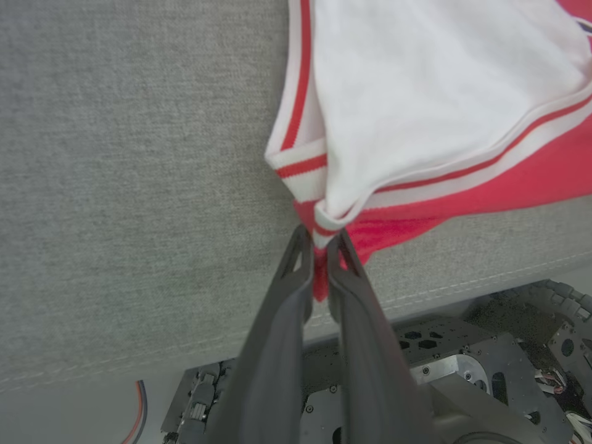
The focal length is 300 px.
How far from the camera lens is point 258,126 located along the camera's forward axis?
121 mm

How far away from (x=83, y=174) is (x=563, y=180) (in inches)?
9.05

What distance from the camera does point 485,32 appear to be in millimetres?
122

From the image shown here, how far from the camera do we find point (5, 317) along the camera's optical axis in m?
0.116

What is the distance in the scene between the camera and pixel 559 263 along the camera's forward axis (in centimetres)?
17.8

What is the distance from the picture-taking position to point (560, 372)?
0.418 m

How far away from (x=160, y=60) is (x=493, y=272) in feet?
0.635

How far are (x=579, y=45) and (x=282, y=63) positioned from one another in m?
0.146

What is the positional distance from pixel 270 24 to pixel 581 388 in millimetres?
626

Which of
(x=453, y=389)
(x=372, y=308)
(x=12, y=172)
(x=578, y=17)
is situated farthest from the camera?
(x=453, y=389)

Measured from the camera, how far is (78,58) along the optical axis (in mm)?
106

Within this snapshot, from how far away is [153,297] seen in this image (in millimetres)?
126

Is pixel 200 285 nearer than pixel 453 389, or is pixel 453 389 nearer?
pixel 200 285

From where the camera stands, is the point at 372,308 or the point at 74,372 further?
the point at 74,372

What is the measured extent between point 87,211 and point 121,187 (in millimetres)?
15

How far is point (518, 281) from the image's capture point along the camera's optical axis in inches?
6.84

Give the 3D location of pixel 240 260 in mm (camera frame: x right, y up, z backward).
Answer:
(-24, -16, -130)

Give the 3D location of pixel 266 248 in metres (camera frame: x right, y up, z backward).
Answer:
(-0.012, -0.011, -0.131)

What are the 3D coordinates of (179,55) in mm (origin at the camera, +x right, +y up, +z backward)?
(-44, 63, -112)

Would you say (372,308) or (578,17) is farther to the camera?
(578,17)

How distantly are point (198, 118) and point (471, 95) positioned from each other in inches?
4.45

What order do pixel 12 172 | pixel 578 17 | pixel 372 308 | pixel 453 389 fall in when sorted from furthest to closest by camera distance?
pixel 453 389 → pixel 578 17 → pixel 12 172 → pixel 372 308

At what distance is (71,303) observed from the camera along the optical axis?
0.393ft
